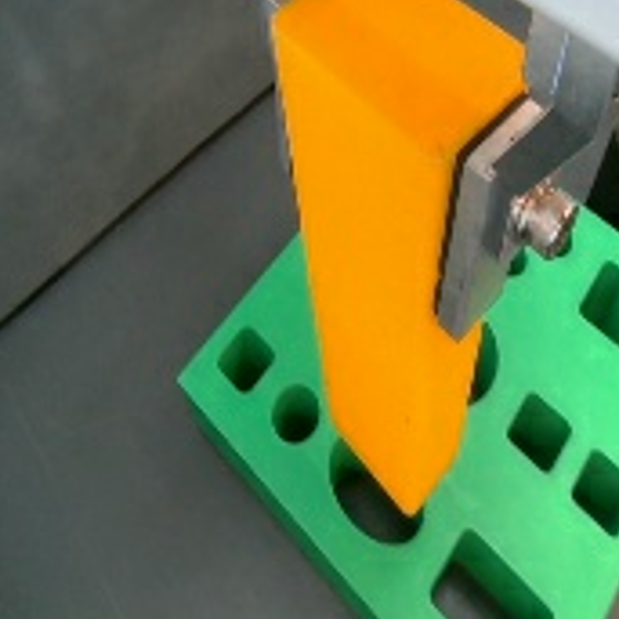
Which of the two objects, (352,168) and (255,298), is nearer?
(352,168)

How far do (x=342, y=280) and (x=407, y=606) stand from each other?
0.517 ft

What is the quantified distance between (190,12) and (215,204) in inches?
4.50

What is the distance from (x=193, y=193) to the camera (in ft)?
1.466

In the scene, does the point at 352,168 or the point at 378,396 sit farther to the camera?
the point at 378,396

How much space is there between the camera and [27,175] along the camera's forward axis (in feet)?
1.340

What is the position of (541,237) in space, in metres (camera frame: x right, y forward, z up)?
(0.044, 0.105, 0.010)

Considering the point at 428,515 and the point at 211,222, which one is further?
the point at 211,222

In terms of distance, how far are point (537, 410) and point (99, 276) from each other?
1.010ft

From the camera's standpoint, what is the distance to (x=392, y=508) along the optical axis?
12.96 inches

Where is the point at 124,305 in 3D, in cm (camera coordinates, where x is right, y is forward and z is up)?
(-13.0, 41.0, 0.2)

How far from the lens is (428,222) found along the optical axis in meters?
0.115

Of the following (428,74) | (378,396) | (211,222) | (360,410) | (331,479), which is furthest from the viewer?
(211,222)

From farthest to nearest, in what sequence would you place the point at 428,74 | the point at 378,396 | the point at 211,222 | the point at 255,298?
the point at 211,222, the point at 255,298, the point at 378,396, the point at 428,74

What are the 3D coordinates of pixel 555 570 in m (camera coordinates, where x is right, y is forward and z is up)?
(0.120, 0.265, -0.095)

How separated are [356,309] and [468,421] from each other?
16.1cm

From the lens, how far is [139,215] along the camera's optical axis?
0.443 metres

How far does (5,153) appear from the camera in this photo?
402mm

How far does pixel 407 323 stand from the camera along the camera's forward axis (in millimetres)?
144

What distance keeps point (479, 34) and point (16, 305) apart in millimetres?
382

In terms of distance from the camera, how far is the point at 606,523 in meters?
0.302

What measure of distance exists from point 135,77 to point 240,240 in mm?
121

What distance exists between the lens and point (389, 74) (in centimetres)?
11.7
